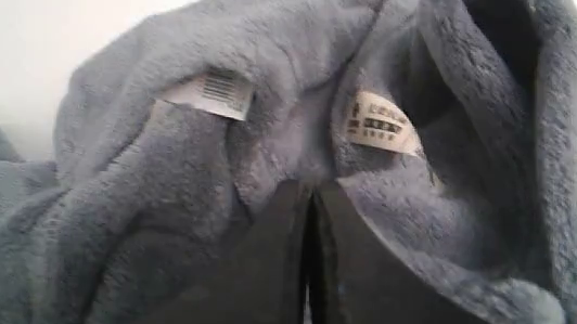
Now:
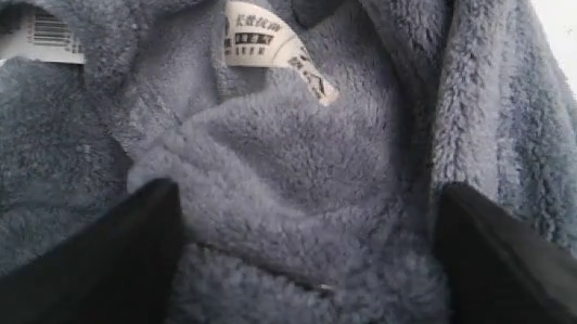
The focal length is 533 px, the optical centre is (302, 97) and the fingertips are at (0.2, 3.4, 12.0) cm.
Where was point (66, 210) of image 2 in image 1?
[187, 238]
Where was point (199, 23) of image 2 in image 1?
[312, 97]
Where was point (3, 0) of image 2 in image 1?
[218, 67]
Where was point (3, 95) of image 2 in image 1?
[178, 135]
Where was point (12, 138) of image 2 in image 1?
[180, 172]
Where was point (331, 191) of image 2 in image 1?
[449, 256]
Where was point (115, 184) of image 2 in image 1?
[230, 223]
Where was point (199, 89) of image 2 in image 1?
[309, 153]
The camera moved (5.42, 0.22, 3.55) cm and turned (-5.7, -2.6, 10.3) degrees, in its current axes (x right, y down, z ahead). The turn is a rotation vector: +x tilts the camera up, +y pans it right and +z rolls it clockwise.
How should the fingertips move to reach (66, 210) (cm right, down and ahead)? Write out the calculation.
In image 1: (187, 238)
Lens distortion: small
Corrected for the turn = (187, 238) rotated by (5.7, 2.6, -10.3) degrees = (236, 197)
Shift in x = 236 - 66 = 170 px
Pixels from centre = 236 - 302 = -66 px
Depth = (focal length × move right - pixels from centre × move ahead) / shift = (533 × 5.42 - (-66) × 3.55) / 170 = (2888.86 - (-234.3)) / 170 = 3123.16 / 170 = 18.4 cm
Right of the camera = (x - centre x) × depth / focal length = (66 - 302) × 18.4 / 533 = -8.1 cm
Down from the camera = (y - centre y) × depth / focal length = (210 - 97) × 18.4 / 533 = 3.9 cm
Offset = (right, down, depth) - fingertips = (-8.1, 3.9, 18.4) - (0.2, 3.4, 12.0) = (-8.3, 0.5, 6.4) cm
Would the fingertips close on that exact spot? no
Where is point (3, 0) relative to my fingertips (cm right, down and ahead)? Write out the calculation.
In image 1: (218, 67)
Lens distortion: small
Corrected for the turn = (218, 67) rotated by (5.7, 2.6, -10.3) degrees = (233, 27)
Shift in x = 233 - 3 = 230 px
Pixels from centre = 233 - 302 = -69 px
Depth = (focal length × move right - pixels from centre × move ahead) / shift = (533 × 5.42 - (-69) × 3.55) / 230 = (2888.86 - (-244.95)) / 230 = 3133.81 / 230 = 13.6 cm
Right of the camera = (x - centre x) × depth / focal length = (3 - 302) × 13.6 / 533 = -7.6 cm
Down from the camera = (y - centre y) × depth / focal length = (0 - 97) × 13.6 / 533 = -2.5 cm
Offset = (right, down, depth) - fingertips = (-7.6, -2.5, 13.6) - (0.2, 3.4, 12.0) = (-7.8, -5.9, 1.6) cm
Would the fingertips close on that exact spot? no
